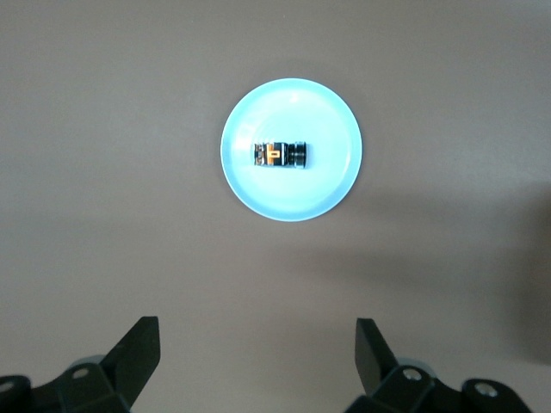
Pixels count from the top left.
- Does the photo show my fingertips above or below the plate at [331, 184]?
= Below.
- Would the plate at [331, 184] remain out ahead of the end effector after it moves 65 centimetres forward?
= No.
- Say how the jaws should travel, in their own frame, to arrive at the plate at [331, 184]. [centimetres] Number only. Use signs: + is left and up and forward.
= [-8.2, 7.1, 29.3]
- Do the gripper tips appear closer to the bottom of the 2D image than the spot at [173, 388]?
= No.
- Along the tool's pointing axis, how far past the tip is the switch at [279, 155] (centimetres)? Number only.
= 26.7
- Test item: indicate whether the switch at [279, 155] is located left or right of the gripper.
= right
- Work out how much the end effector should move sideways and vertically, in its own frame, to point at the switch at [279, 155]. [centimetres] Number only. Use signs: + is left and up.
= [-1.1, 10.8]
